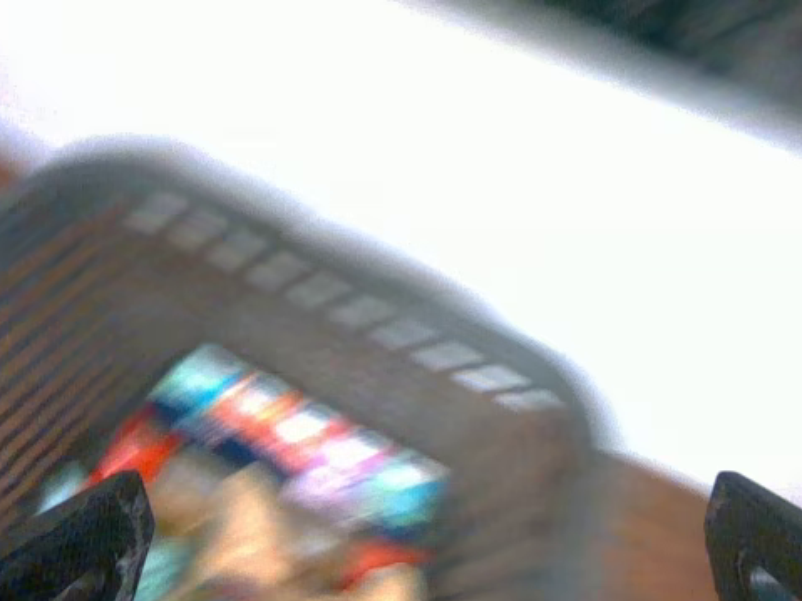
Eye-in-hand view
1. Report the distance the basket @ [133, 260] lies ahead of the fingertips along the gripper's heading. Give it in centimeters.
33 centimeters
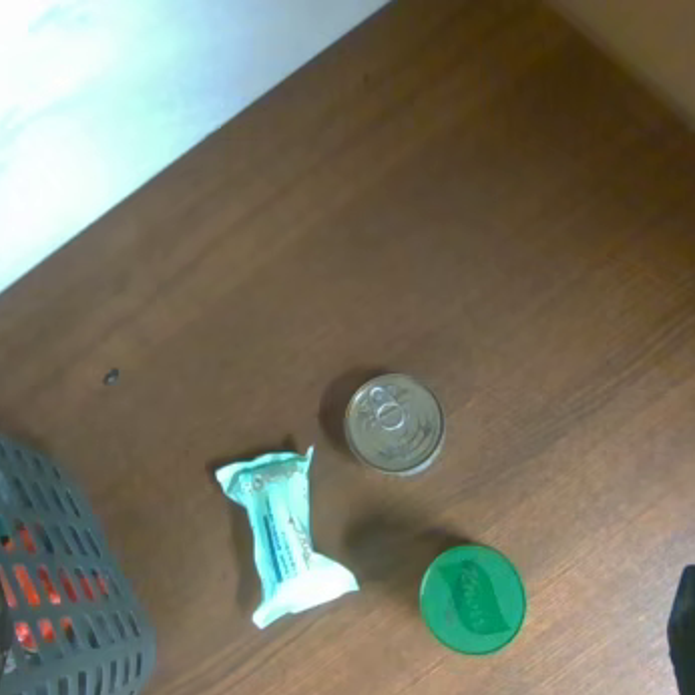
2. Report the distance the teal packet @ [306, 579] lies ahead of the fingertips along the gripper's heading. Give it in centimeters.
28 centimeters
